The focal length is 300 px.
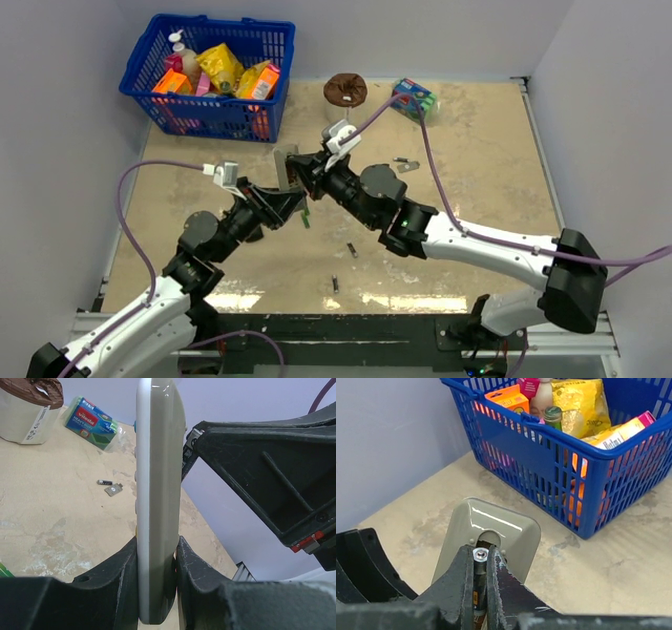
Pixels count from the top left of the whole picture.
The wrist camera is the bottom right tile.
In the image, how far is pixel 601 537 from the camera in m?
0.520

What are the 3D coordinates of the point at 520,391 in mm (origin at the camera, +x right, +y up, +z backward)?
(32, 229, -630)

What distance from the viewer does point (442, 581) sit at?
96mm

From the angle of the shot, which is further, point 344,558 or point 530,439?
point 530,439

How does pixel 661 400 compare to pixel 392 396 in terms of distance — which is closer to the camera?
pixel 661 400

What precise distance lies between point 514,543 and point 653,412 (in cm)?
52.5

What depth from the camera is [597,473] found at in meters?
0.388

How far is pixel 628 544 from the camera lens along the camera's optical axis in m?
0.504

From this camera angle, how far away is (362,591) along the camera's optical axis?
0.617 ft

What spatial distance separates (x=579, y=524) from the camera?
0.494m

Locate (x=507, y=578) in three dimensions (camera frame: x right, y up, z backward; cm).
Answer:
(0.1, -2.5, -10.1)

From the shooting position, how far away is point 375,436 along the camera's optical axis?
603 mm

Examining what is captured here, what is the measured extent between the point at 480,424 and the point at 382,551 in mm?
413

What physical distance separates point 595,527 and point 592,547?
34 mm

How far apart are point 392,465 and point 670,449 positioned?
53.6 cm

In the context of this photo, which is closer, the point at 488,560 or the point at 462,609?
the point at 462,609

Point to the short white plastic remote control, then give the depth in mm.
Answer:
[493, 525], 153 mm

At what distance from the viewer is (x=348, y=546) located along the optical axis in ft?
0.622
